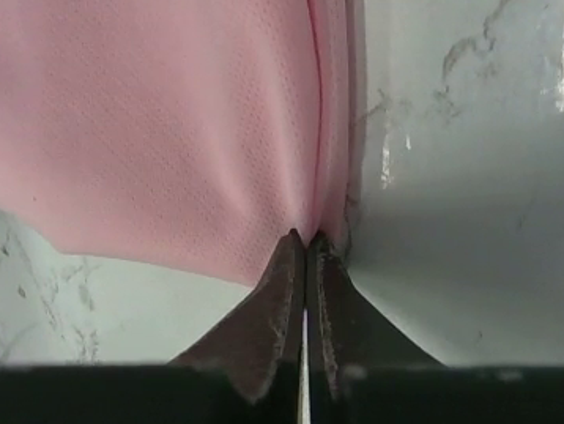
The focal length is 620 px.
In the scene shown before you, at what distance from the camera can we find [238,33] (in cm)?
12.9

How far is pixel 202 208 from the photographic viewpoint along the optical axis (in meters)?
0.161

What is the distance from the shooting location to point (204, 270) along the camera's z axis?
0.570ft

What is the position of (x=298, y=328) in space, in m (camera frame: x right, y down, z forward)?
(0.003, 0.018, 0.096)

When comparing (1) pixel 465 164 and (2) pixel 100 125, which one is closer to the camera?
(1) pixel 465 164

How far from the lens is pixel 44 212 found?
0.203 metres

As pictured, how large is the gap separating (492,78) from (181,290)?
14.2cm

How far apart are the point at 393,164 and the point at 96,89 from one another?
0.292ft

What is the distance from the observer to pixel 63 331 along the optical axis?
329mm

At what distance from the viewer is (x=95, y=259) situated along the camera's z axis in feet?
0.864

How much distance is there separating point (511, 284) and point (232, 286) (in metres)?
0.095

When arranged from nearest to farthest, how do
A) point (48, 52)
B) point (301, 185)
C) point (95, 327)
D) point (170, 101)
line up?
point (301, 185), point (170, 101), point (48, 52), point (95, 327)

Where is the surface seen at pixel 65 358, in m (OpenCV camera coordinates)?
(-0.116, 0.078, 0.344)

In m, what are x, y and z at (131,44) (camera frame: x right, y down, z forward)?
(-0.038, -0.043, 0.157)

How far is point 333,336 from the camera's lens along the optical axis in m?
0.089

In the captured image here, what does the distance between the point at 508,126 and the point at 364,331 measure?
45mm

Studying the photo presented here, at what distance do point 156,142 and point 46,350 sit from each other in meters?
0.243

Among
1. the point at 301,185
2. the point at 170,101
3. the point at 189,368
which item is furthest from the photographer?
the point at 170,101

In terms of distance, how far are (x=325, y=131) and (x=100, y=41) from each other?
2.86 inches

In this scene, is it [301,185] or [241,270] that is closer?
[301,185]

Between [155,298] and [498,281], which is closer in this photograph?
[498,281]

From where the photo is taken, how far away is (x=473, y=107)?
0.358ft

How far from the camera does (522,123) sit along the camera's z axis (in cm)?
10.3
